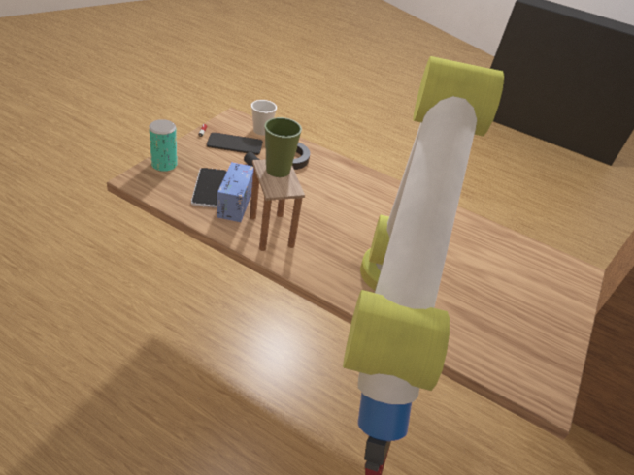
1m: is the cup seen at <262, 114> farther than that from the camera? (yes/no) -> Yes
So how far away from us is the spot at <84, 276> in this picture? [m] No need to be exact. -> 1.9m
What depth does the camera see the can seen at <163, 144> at? [m] No need to be exact. -> 1.3m
